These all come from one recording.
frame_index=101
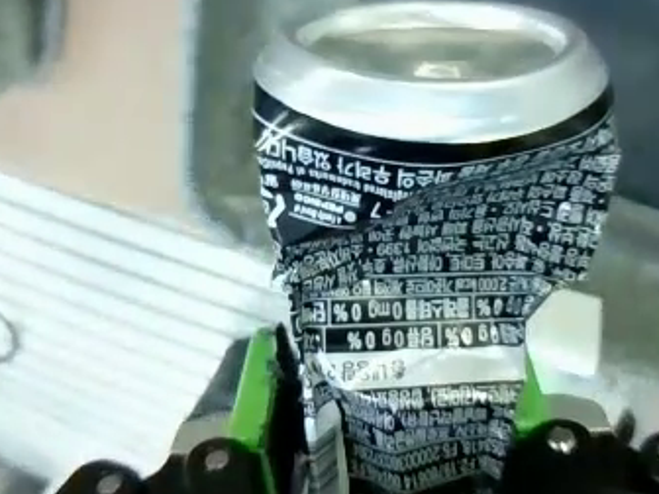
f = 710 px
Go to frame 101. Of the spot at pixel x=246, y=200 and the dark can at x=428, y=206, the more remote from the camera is the spot at pixel x=246, y=200.
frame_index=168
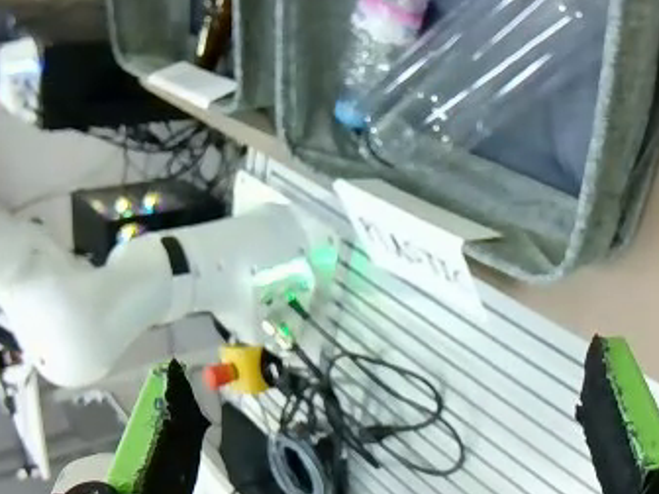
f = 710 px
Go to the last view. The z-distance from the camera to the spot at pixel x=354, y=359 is 36 in.
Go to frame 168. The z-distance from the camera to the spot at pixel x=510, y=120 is 20 in.
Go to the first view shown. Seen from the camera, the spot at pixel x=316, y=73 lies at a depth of 4 in.
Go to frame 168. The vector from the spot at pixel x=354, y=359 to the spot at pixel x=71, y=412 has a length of 76 in.
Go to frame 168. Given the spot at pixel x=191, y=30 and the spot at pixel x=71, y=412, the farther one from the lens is the spot at pixel x=71, y=412.
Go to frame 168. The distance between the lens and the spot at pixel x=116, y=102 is 71 in.
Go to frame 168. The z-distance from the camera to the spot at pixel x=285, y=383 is 40 in.
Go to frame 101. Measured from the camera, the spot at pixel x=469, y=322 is 5 in away.
